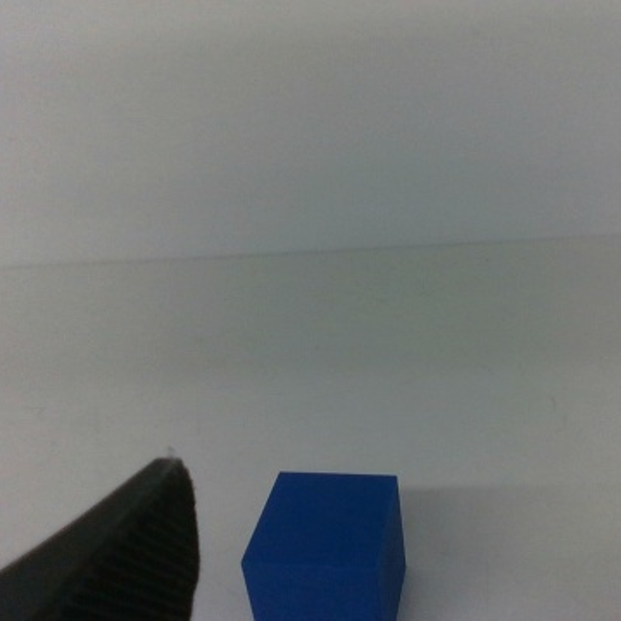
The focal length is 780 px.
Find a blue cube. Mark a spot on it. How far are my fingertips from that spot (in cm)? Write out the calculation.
Where the fingertips would meet: at (428, 524), depth ≈ 11.9 cm
Blue cube: at (325, 561), depth ≈ 27.7 cm
Forward = object depth − fingertip depth = 27.7 − 11.9 = 15.8 cm
Right of the fingertips ≈ -2.7 cm
Down from the fingertips ≈ 5.6 cm
Straight-line distance = √(forward² + right² + down²) = √(15.8² + (-2.7)² + 5.6²) = 17.0 cm
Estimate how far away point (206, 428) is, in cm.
43.7
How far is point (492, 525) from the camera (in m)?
0.353
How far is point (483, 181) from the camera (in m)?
0.607
